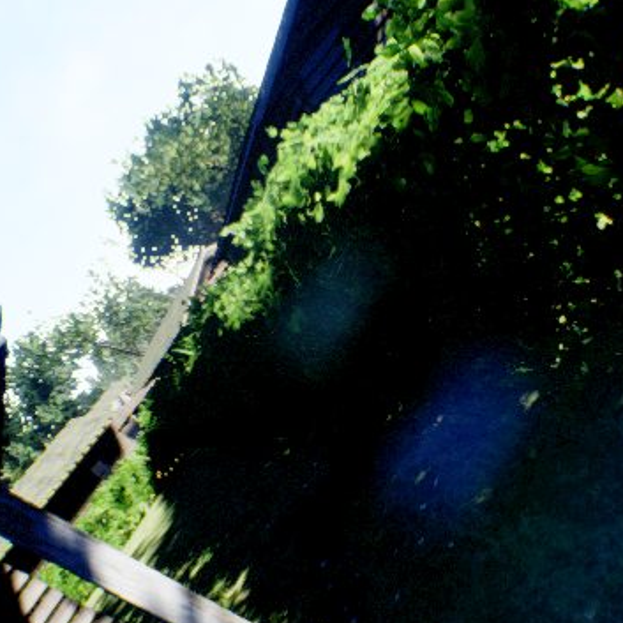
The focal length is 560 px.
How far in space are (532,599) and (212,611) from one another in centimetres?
208

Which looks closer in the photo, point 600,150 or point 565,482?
point 600,150

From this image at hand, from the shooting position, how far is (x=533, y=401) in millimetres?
5053

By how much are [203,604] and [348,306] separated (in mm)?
2493

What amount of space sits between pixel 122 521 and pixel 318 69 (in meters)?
22.8

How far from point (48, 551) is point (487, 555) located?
10.0 feet

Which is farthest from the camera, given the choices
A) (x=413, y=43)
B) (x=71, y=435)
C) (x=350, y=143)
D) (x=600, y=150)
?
(x=71, y=435)

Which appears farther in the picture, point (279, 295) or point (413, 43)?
point (279, 295)

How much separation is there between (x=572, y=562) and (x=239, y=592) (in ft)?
22.0

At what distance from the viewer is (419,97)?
8.97 ft

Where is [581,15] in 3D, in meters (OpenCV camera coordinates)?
(0.87, -0.95, 1.80)

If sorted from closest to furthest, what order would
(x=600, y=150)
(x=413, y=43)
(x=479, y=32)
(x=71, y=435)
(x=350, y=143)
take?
1. (x=479, y=32)
2. (x=600, y=150)
3. (x=413, y=43)
4. (x=350, y=143)
5. (x=71, y=435)

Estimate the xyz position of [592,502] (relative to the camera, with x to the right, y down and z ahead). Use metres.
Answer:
(1.95, 1.32, 3.60)

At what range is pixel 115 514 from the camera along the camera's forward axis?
27047 millimetres

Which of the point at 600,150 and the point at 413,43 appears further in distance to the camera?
the point at 413,43

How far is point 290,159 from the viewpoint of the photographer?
3.51m

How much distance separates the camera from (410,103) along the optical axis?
2.77 meters

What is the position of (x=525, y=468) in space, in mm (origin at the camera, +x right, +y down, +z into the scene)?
(1783, 1309, 4422)

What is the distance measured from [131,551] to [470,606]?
74.6ft

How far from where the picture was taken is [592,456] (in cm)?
387

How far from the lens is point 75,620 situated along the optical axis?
720cm

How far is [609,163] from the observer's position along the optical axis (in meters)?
2.17

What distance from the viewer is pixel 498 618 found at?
3.65 meters
